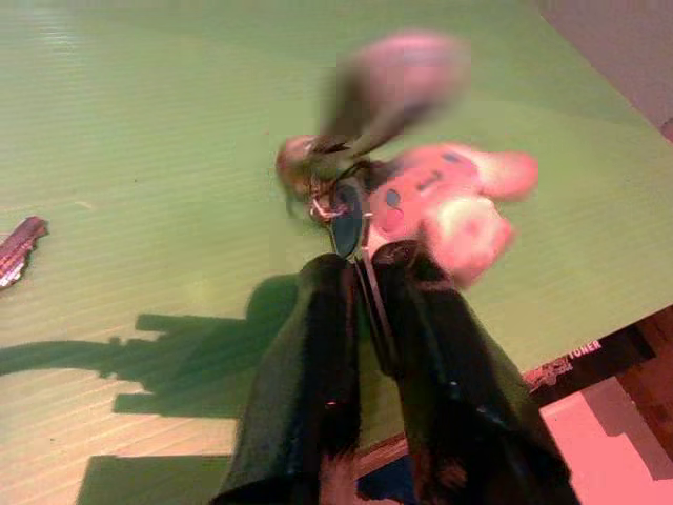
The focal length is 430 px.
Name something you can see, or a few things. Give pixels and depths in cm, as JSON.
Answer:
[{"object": "pink charm", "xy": [441, 199], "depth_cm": 11.2}]

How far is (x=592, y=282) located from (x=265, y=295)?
0.358 feet

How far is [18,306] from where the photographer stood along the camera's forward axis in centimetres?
9.4

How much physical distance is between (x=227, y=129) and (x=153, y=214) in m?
0.034

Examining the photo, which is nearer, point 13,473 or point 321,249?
point 13,473

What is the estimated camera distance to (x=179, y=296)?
10.4 cm

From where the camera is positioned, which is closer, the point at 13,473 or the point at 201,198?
the point at 13,473

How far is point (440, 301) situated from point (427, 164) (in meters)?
0.051

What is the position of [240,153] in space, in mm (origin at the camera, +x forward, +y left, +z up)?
(123, 28, 28)

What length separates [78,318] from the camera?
0.316 feet

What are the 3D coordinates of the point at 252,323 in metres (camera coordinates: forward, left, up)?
(0.102, 0.020, -0.018)

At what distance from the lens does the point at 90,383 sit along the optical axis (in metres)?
0.091

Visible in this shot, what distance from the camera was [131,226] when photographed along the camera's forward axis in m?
0.109

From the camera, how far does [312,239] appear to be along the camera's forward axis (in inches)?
4.48

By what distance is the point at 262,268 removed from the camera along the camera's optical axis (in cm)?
10.9

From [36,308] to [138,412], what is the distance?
3.4 centimetres

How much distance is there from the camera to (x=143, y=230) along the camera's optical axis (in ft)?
0.358
